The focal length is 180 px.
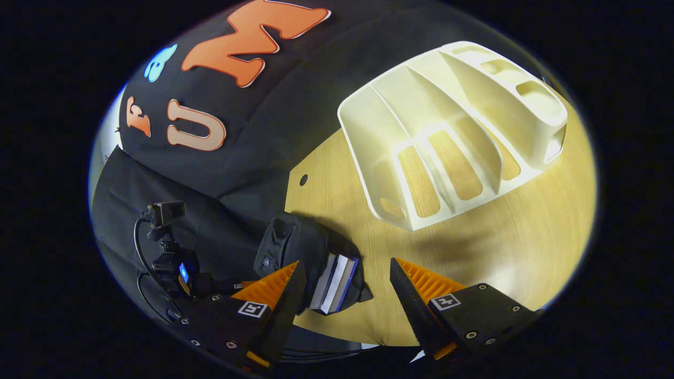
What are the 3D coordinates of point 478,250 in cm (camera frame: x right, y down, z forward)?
(20.5, 9.8, 16.9)

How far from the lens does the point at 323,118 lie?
0.560m

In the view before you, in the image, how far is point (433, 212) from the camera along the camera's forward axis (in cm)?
25.3

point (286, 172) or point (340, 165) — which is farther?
point (286, 172)

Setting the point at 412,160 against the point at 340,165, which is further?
the point at 340,165

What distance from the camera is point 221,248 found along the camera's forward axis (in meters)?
0.736

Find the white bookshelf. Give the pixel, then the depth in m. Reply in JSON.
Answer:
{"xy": [455, 131], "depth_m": 0.267}

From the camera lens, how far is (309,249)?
0.296 m

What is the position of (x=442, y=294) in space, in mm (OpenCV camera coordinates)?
(63, 70, 68)

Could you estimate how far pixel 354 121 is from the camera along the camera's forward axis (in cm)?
28.2

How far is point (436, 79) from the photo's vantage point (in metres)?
0.210

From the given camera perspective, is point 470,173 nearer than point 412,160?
Yes

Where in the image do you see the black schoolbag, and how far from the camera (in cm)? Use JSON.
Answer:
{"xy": [295, 248], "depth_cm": 30.2}

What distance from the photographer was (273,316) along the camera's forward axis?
62 millimetres

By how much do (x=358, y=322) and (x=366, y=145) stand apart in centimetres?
39.9

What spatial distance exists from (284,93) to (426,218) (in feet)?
1.729

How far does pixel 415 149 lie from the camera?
12.80 inches

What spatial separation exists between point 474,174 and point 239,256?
1.100 m

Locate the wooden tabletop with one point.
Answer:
[530,238]

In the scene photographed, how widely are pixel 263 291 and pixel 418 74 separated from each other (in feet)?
1.224
